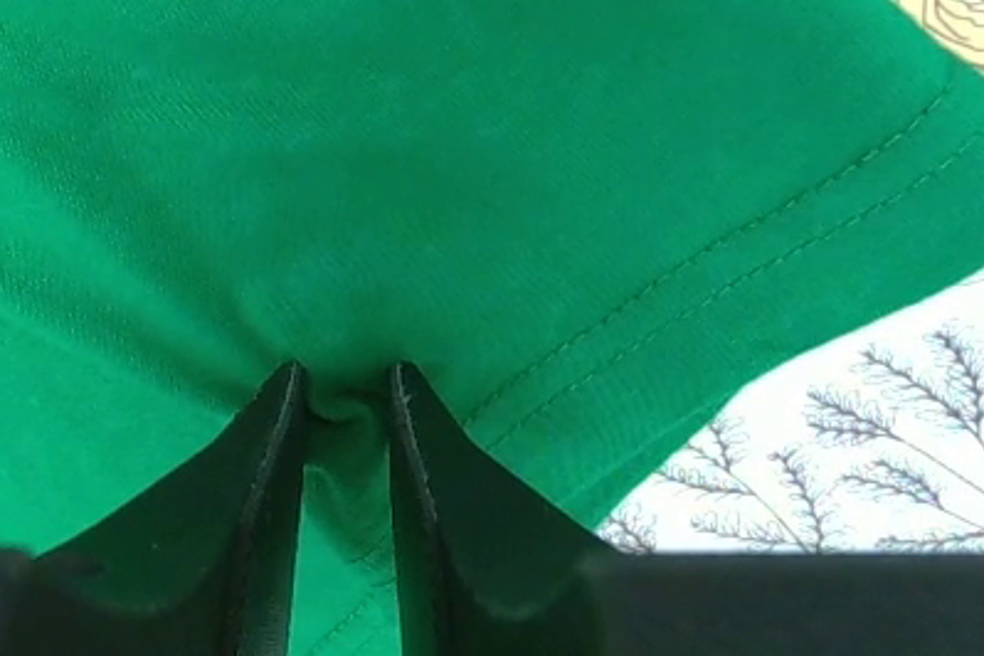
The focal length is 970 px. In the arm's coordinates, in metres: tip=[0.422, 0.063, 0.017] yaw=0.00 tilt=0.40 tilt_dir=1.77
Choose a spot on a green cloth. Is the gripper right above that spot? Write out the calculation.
Green cloth: at (75, 43)
Where the gripper would land: (344, 382)
Offset right in the image ≈ -0.036 m
Offset up in the image ≈ 0.052 m
Image right, in the arm's axes = (cos(yaw), sin(yaw)) = (cos(0.00), sin(0.00)) = (1.000, 0.000)
Image up, in the arm's axes = (-sin(yaw), cos(yaw)) = (0.000, 1.000)
Move = offset right × image right + offset up × image up = -0.036 × (1.000, 0.000) + 0.052 × (0.000, 1.000) = (-0.036, 0.052) m
Goal = tip + move = (0.422, 0.063) + (-0.036, 0.052) = (0.386, 0.115) m
Distance to move = √((-0.036)² + 0.052²) = 0.063 m
Lined up (within 0.02 m)? 0.063 ≥ 0.02, so no
